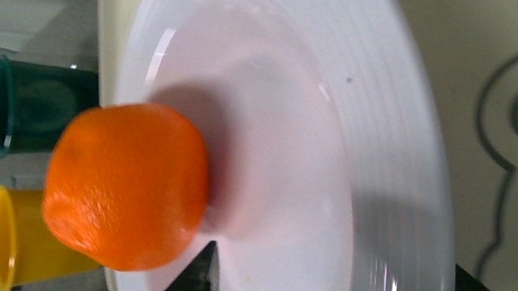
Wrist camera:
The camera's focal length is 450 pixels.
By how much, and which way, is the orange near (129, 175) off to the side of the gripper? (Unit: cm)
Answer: left: 6 cm
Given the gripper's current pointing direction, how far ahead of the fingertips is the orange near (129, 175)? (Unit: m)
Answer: 0.07 m
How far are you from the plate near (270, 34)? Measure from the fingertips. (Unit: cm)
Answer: 9 cm
